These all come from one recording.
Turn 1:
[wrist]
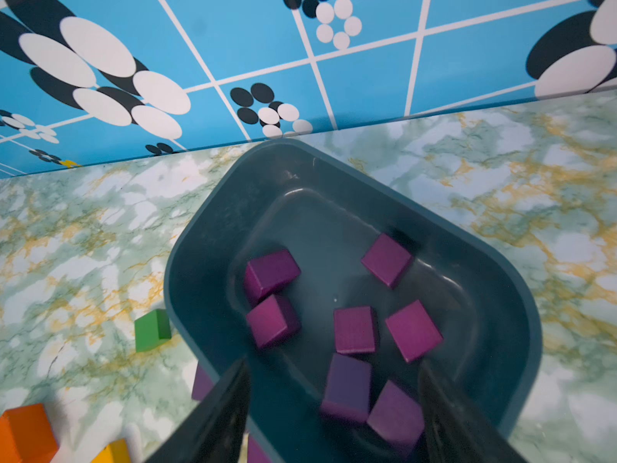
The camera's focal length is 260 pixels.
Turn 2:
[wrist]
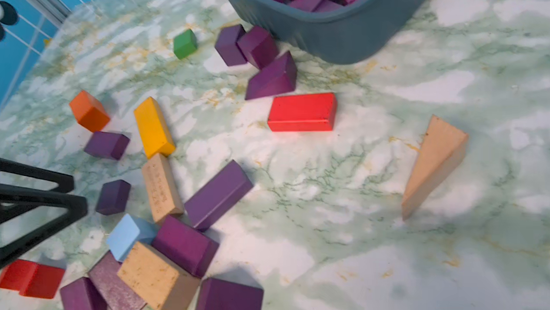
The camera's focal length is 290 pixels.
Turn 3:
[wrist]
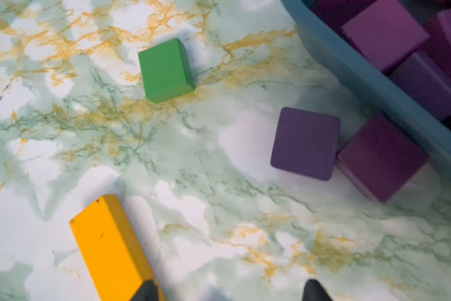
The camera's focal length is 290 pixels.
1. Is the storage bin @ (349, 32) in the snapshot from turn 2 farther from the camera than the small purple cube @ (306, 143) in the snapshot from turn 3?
yes
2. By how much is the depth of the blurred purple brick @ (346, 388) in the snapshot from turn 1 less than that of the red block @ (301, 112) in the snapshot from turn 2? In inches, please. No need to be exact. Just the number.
3
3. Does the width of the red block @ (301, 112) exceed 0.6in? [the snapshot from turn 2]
yes
